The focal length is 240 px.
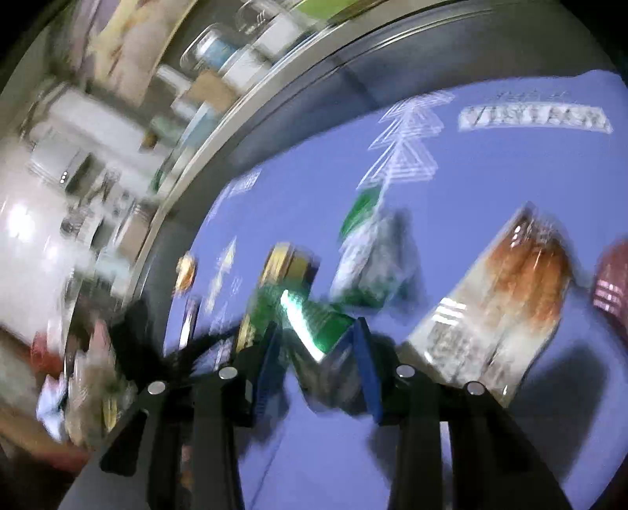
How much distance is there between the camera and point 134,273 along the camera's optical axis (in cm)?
95.3

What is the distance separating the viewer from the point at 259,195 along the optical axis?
0.432 meters

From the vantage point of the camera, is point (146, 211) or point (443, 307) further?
point (146, 211)

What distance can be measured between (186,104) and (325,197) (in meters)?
1.398

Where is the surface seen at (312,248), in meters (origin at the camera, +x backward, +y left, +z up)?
(-0.252, 0.004, 0.020)

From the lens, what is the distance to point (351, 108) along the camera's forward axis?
1.496 ft

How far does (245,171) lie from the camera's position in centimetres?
72.3

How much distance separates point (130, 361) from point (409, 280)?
221mm

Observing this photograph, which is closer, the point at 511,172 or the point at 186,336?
the point at 511,172

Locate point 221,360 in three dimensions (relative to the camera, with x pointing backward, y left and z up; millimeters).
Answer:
(-281, 124, -122)

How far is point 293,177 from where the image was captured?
36.0cm

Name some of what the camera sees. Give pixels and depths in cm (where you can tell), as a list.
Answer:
- red wrapper [612, 286]
- box [286, 263]: 21.8 cm

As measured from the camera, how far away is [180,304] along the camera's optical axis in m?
0.533

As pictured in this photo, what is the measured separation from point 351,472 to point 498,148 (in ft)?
0.895

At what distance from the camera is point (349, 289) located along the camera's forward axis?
6.88 inches

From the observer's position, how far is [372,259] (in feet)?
0.553

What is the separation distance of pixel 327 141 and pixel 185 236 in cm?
109.1

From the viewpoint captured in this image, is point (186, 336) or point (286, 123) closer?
point (186, 336)
